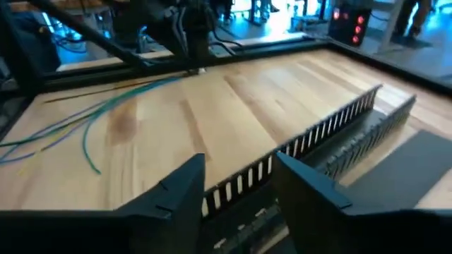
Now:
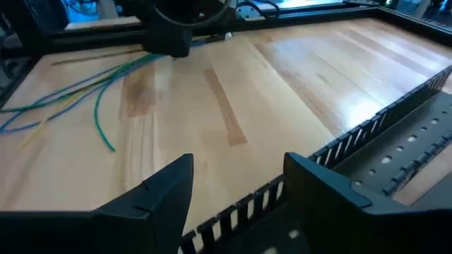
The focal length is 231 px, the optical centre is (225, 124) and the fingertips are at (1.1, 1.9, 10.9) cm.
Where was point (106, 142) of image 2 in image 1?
[93, 166]
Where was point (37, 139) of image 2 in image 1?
[32, 167]
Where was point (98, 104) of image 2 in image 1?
[86, 134]
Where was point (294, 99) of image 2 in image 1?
[254, 122]
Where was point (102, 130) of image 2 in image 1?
[89, 156]
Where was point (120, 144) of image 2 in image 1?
[105, 168]
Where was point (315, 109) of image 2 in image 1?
[269, 129]
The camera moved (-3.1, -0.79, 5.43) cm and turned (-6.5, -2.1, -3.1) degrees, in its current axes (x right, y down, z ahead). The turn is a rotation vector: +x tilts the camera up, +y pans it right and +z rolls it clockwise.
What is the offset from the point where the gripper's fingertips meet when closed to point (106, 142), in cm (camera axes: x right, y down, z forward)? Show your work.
Same point in image 1: (93, 166)
Lens distortion: small, but the point shifts too little to triangulate reliably
Depth ≈ 24.6 cm
Right of the camera = (x - centre x) * depth / focal length = (106 - 225) * 24.6 / 231 = -12.7 cm
Down from the camera = (y - centre y) * depth / focal length = (142 - 124) * 24.6 / 231 = 1.9 cm
From the fingertips = (right, down, depth) - fingertips = (-12.7, 1.9, 24.6) - (1.1, 1.9, 10.9) = (-13.8, 0.0, 13.7) cm
Would the fingertips close on that exact spot? no
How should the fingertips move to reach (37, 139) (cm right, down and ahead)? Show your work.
Same point in image 1: (32, 167)
Lens distortion: small
With the camera's turn undone = (32, 167) rotated by (6.5, 2.1, 3.1) degrees = (47, 130)
Shift in x = 47 - 37 = 10 px
Pixels from centre = 47 - 225 = -178 px
Depth = (focal length * move right - pixels from centre * move ahead) / shift = (231 * (-3.1) - (-178) * 5.43) / 10 = (-716.1 - (-966.54)) / 10 = 250.44 / 10 = 25.0 cm
Right of the camera ≈ -20.8 cm
Down from the camera ≈ 1.6 cm
From the fingertips = (right, down, depth) - fingertips = (-20.8, 1.6, 25.0) - (1.1, 1.9, 10.9) = (-21.9, -0.3, 14.1) cm
Would the fingertips close on that exact spot? no
